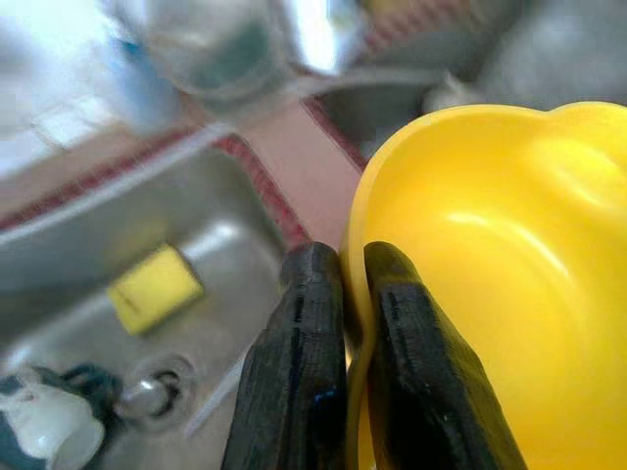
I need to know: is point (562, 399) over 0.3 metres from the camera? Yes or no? no
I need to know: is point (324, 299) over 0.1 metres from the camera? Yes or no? no
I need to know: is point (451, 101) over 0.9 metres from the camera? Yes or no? no
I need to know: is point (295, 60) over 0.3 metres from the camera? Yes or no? yes
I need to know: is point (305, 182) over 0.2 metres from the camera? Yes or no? yes
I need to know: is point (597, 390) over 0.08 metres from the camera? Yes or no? yes
